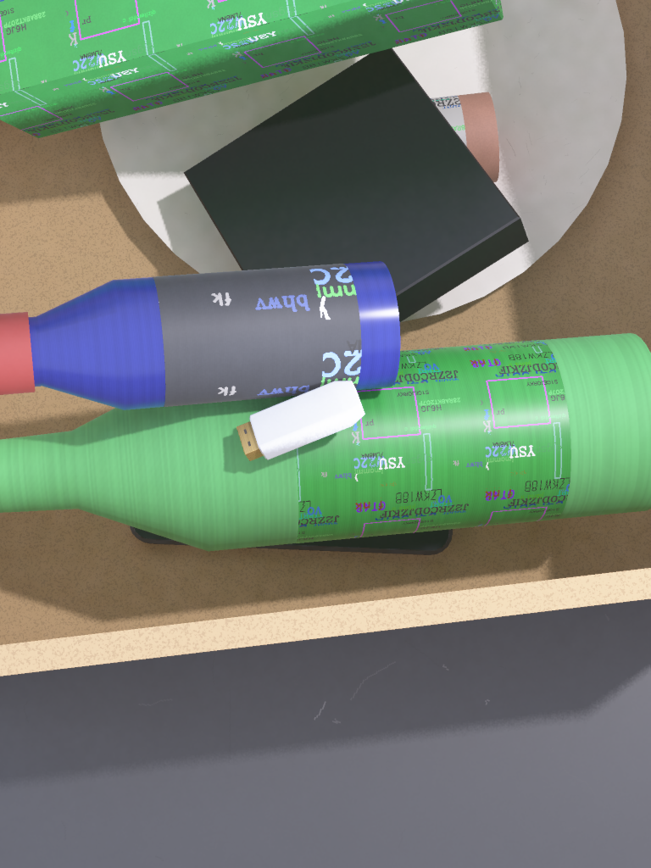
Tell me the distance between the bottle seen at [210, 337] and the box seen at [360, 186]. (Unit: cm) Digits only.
14.3
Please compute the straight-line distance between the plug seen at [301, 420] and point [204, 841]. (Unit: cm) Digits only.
24.6
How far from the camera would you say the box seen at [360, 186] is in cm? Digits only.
64.9
